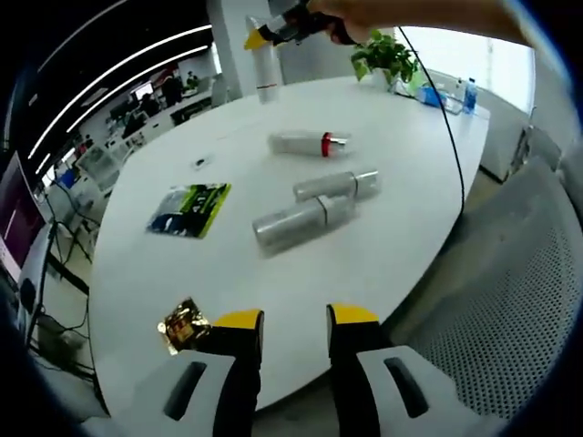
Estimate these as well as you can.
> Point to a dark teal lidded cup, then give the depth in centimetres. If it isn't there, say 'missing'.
missing
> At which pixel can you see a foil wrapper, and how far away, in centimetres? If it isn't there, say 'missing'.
column 182, row 323, 16.6 centimeters
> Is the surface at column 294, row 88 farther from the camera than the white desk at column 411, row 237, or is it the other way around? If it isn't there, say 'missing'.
the surface at column 294, row 88
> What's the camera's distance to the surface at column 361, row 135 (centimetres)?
39.2 centimeters
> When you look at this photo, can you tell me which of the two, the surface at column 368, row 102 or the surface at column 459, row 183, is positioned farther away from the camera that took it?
the surface at column 368, row 102
